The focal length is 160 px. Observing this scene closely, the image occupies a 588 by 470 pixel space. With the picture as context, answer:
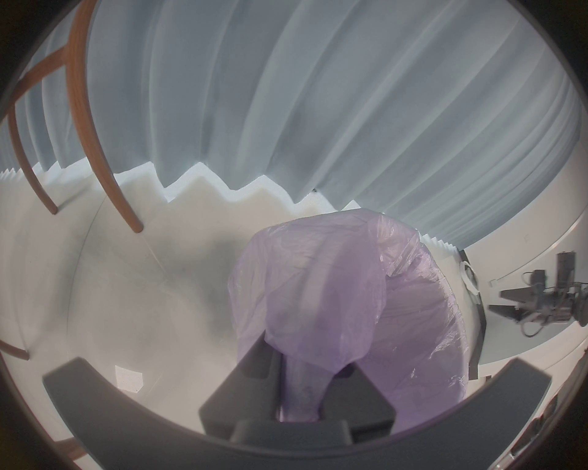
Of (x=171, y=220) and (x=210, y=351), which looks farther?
(x=171, y=220)

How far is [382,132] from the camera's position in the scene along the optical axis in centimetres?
34.2

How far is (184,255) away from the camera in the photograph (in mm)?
312

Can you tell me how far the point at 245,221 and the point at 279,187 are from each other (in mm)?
175

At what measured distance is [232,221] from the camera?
40.4 cm

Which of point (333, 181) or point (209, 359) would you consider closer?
point (209, 359)

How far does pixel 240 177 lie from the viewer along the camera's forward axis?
0.40m

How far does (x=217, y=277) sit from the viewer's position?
32.4cm

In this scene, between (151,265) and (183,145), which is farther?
(183,145)

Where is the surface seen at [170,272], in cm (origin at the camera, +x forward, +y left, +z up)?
(28.0, 26.3, -7.9)

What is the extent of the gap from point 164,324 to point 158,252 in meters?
0.15

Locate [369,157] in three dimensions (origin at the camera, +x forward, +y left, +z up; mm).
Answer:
(401, -215, 224)

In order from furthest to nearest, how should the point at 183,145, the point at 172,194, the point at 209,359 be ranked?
1. the point at 172,194
2. the point at 183,145
3. the point at 209,359

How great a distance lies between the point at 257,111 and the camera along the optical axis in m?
0.26

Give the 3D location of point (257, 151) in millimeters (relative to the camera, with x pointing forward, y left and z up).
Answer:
(363, 92, 211)

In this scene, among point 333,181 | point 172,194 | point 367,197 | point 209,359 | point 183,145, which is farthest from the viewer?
point 367,197

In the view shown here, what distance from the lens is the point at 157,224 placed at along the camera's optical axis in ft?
1.01

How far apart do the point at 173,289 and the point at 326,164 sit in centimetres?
45.7

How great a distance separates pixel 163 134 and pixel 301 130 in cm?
30.9

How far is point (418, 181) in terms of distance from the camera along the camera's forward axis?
0.46 meters

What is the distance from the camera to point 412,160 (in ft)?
1.42

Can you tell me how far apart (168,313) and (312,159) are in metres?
0.47

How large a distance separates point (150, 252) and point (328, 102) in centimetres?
50.6
